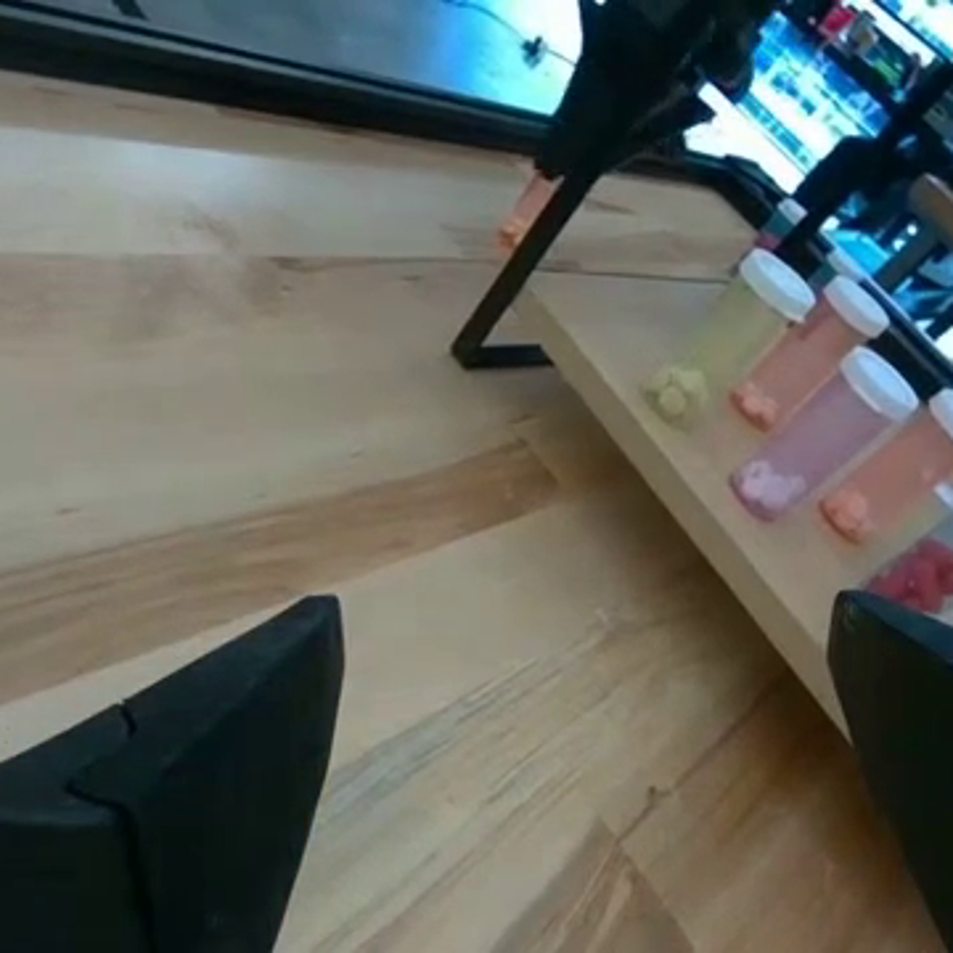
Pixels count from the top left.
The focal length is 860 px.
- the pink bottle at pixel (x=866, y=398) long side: 6 centimetres
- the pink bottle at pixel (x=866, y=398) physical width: 2 centimetres
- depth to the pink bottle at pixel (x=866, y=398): 26 centimetres
